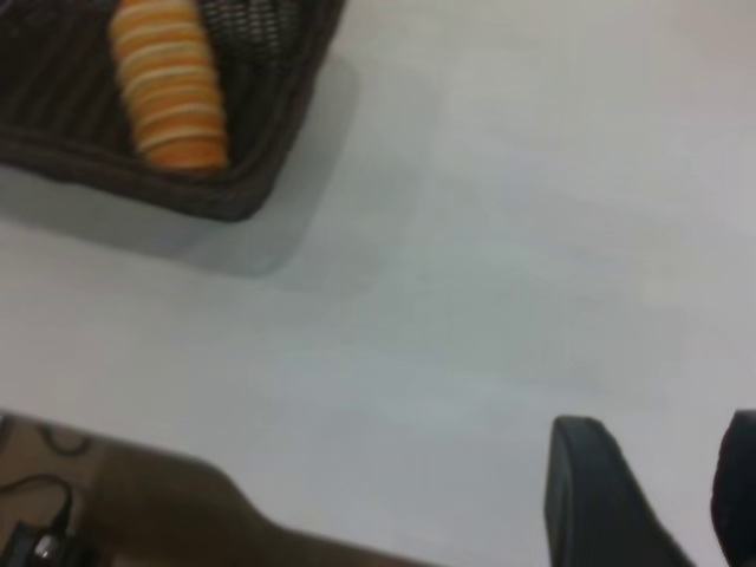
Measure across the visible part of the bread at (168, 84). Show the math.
Physical size ≈ 6.3 cm
Opposite edges: (122, 94), (217, 75)
Apparent size = sqrt((217 - 122)^2 + (94 - 75)^2) = 97 px
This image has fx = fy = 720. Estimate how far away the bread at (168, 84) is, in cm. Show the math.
Depth = focal length * physical size / apparent size = 720 * 6.3 / 97 = 46.8 cm
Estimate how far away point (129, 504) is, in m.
1.28
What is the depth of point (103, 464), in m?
1.31
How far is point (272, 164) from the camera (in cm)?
41.3
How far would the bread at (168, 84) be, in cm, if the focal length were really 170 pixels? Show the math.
Depth = focal length * physical size / apparent size = 170 * 6.3 / 97 = 11.0 cm
